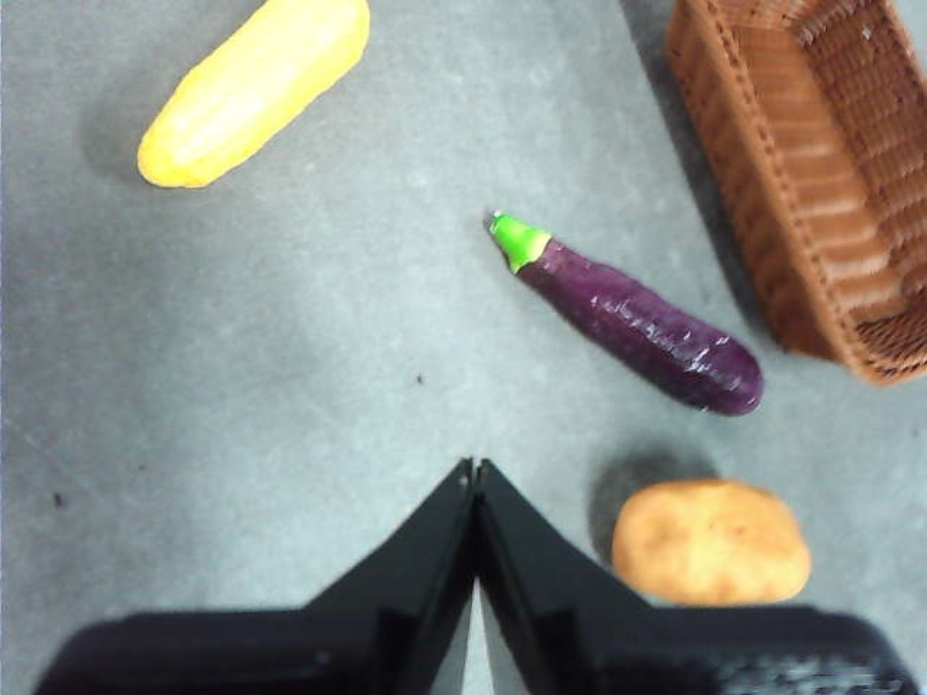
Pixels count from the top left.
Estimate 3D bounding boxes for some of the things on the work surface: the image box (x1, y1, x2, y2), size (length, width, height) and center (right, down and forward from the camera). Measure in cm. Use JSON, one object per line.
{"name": "purple eggplant", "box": [490, 213, 763, 416], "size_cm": [15.9, 3.1, 3.9], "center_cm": [7.9, -1.3, 33.3]}

